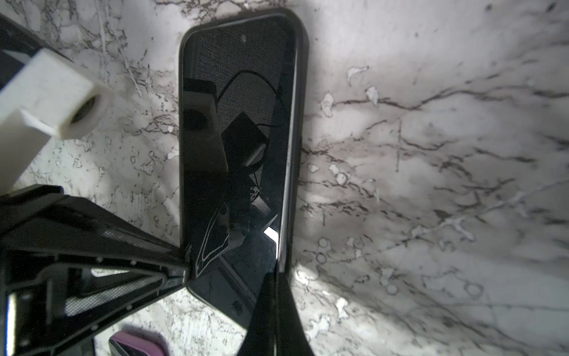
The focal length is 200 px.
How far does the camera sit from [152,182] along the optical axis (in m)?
0.15

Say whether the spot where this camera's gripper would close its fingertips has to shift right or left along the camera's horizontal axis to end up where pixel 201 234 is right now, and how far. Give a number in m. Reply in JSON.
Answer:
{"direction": "left", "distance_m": 0.047}

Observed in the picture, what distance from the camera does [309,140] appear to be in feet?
0.32

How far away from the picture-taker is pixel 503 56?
0.07 meters

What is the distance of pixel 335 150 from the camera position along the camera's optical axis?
0.09 meters

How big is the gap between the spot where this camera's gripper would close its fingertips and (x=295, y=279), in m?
0.02

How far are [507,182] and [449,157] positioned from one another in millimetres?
19

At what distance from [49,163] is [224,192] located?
23.2cm

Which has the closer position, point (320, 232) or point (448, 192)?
point (448, 192)

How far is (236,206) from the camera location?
113 millimetres

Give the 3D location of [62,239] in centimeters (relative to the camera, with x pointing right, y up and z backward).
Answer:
(-10.3, -3.1, -9.5)

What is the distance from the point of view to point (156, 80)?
0.13 metres

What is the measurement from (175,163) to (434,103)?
0.14m

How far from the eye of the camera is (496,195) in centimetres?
7.2

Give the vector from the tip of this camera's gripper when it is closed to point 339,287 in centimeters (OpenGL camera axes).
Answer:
(3.3, -0.5, -0.6)

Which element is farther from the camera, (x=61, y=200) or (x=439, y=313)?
(x=61, y=200)

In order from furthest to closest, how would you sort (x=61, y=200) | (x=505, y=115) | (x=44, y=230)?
1. (x=61, y=200)
2. (x=44, y=230)
3. (x=505, y=115)

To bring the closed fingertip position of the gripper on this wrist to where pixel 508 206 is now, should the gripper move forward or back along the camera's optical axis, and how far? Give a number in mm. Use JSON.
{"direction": "back", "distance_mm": 23}

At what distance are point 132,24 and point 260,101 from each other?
0.12m

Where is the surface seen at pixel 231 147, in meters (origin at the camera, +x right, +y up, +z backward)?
(-0.025, 0.012, -0.109)

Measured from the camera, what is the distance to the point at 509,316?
2.96 inches

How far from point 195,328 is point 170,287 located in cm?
4.2

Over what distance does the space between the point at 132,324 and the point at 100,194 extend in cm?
11.7

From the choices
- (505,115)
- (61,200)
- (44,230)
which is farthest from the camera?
(61,200)

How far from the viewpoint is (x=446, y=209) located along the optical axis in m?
0.08

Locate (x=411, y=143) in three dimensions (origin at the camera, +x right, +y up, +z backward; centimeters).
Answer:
(5.5, 1.1, -8.1)

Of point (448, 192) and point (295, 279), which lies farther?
point (295, 279)
